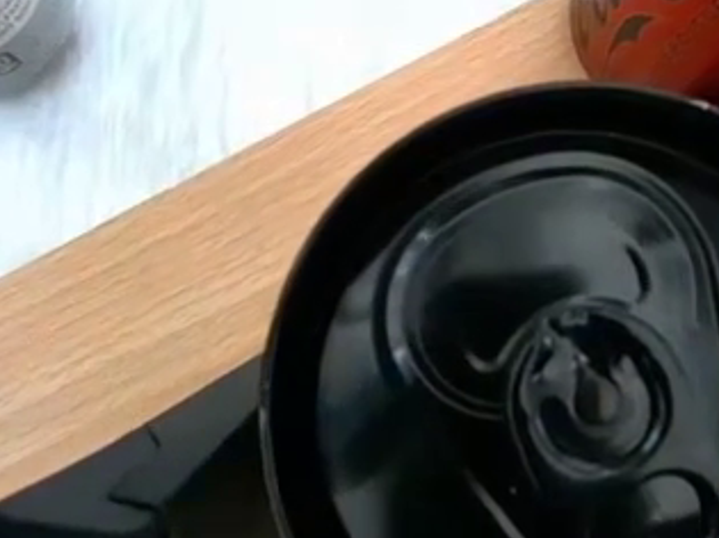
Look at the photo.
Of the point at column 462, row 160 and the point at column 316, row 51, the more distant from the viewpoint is the point at column 316, row 51.
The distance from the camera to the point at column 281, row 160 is 220 mm.
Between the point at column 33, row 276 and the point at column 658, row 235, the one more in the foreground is the point at column 658, row 235.
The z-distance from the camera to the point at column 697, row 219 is 74 mm.
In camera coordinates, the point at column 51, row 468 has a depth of 210 mm.
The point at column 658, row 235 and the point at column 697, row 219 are 4 mm apart.
